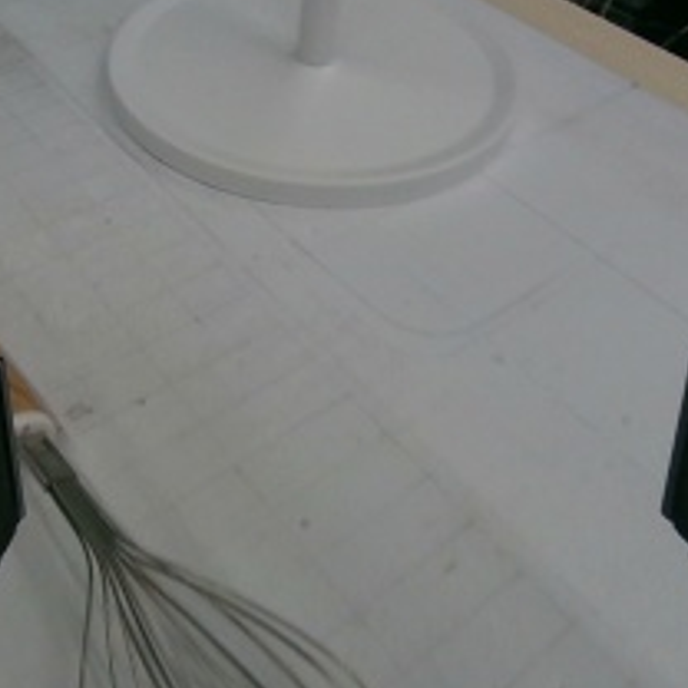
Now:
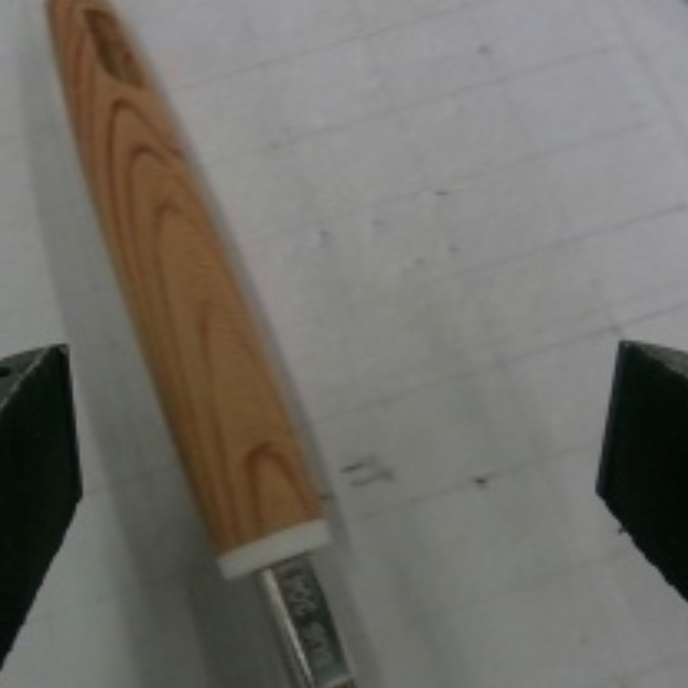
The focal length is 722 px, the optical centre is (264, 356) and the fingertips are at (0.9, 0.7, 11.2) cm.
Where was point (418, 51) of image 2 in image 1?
[72, 228]
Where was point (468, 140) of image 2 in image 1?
[105, 259]
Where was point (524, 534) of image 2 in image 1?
[168, 418]
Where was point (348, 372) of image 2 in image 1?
[60, 369]
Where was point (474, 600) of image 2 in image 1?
[148, 452]
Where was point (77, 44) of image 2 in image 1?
out of view
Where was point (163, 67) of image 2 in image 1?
out of view
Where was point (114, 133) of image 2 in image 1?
out of view
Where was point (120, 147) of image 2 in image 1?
out of view
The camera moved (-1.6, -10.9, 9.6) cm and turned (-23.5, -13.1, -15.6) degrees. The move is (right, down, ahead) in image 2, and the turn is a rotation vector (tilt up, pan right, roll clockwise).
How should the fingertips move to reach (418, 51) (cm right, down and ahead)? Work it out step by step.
Match in image 1: (72, 228)
Lens distortion: small
Without the rotation = (72, 228) rotated by (23.5, 13.1, 15.6) degrees = (315, -145)
Shift in y = -145 - 51 = -196 px
Pixels from centre = -145 - 356 = -501 px
Depth = (focal length * move down - pixels from centre * move ahead) / shift = (722 * (-10.9) - (-501) * 9.6) / (-196) = (-7869.8 - (-4809.6)) / (-196) = -3060.2 / (-196) = 15.6 cm
Right of the camera = (x - centre x) * depth / focal length = (418 - 264) * 15.6 / 722 = 3.3 cm
Down from the camera = (y - centre y) * depth / focal length = (51 - 356) * 15.6 / 722 = -6.6 cm
Offset = (right, down, depth) - fingertips = (3.3, -6.6, 15.6) - (0.9, 0.7, 11.2) = (2.4, -7.3, 4.4) cm
Between the fingers? no
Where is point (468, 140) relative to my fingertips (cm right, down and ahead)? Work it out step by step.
Match in image 1: (105, 259)
Lens distortion: small
Without the rotation = (105, 259) rotated by (23.5, 13.1, 15.6) degrees = (342, -96)
Shift in y = -96 - 140 = -236 px
Pixels from centre = -96 - 356 = -452 px
Depth = (focal length * move down - pixels from centre * move ahead) / shift = (722 * (-10.9) - (-452) * 9.6) / (-236) = (-7869.8 - (-4339.2)) / (-236) = -3530.6 / (-236) = 15.0 cm
Right of the camera = (x - centre x) * depth / focal length = (468 - 264) * 15.0 / 722 = 4.2 cm
Down from the camera = (y - centre y) * depth / focal length = (140 - 356) * 15.0 / 722 = -4.5 cm
Offset = (right, down, depth) - fingertips = (4.2, -4.5, 15.0) - (0.9, 0.7, 11.2) = (3.3, -5.2, 3.8) cm
Between the fingers? no
